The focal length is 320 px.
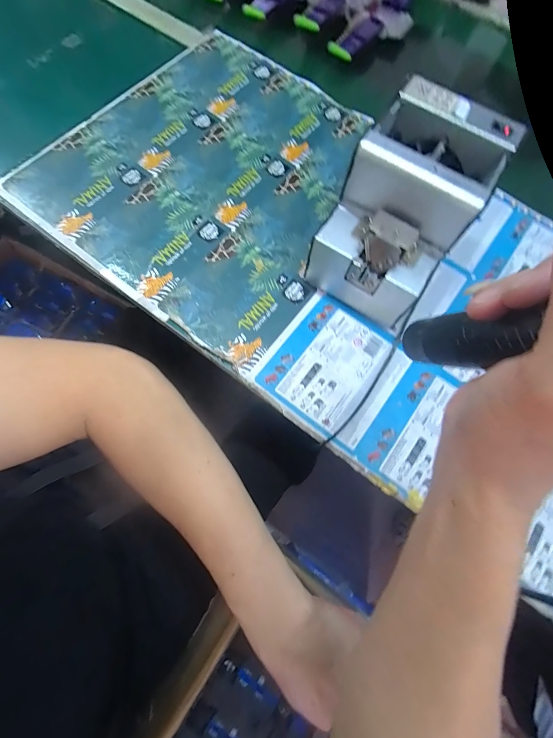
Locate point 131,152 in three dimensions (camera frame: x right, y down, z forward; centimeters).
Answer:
(-20.9, -31.1, 46.2)

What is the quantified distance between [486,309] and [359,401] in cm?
22.9

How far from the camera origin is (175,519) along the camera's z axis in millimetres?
237

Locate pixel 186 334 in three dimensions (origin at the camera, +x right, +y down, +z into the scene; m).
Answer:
(-0.107, -0.041, 0.380)

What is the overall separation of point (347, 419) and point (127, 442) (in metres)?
0.227

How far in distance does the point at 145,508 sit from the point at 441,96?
1.879 feet

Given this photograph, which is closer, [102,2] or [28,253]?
[102,2]

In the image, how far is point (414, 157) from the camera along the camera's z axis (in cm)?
29.1

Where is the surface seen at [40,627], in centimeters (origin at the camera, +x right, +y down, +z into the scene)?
(-20.8, 22.7, 28.2)

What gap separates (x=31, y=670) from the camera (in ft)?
0.851

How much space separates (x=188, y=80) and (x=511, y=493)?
68.2cm

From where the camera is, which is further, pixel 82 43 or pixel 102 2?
pixel 102 2

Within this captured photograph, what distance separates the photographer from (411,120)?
0.326m

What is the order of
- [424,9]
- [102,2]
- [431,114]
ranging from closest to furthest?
[431,114]
[102,2]
[424,9]

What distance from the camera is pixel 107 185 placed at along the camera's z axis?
0.447 metres

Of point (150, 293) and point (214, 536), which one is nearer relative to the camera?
point (214, 536)

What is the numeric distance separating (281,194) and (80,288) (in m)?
0.766

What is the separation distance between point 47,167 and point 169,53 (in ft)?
0.940

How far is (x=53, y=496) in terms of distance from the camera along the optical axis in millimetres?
397

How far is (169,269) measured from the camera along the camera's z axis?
1.337 feet

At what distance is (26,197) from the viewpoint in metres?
0.435

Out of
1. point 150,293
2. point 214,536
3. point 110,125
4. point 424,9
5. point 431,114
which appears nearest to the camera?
point 214,536

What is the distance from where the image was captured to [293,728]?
0.352 metres
